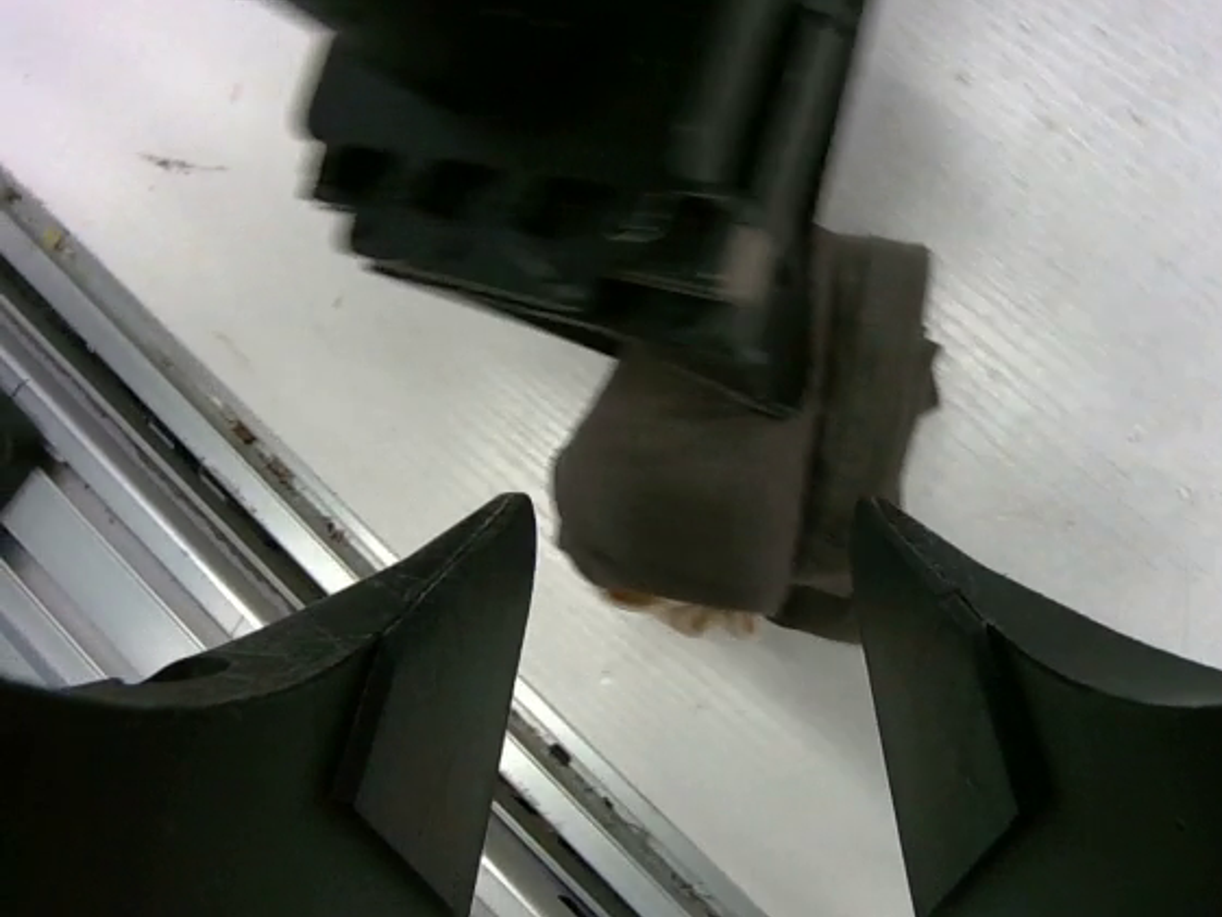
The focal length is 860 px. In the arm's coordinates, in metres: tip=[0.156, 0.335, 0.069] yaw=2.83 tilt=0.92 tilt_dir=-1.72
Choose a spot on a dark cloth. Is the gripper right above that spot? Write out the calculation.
Dark cloth: at (693, 499)
Spot straight below the gripper: (697, 493)
Gap right in the picture ≈ -0.001 m
Gap up in the picture ≈ -0.001 m
Picture right, in the arm's axes = (cos(yaw), sin(yaw)) = (cos(2.83), sin(2.83)) = (-0.952, 0.307)
Picture up, in the arm's axes = (-sin(yaw), cos(yaw)) = (-0.307, -0.952)
Move = gap right × picture right + gap up × picture up = -0.001 × (-0.952, 0.307) + (-0.001) × (-0.307, -0.952) = (0.001, 0.001) m
Target = tip + move = (0.156, 0.335) + (0.001, 0.001) = (0.157, 0.336) m
Distance to move = √(0.001² + 0.001²) = 0.001 m
Lined up (within 0.02 m)? 0.001 < 0.02, so yes
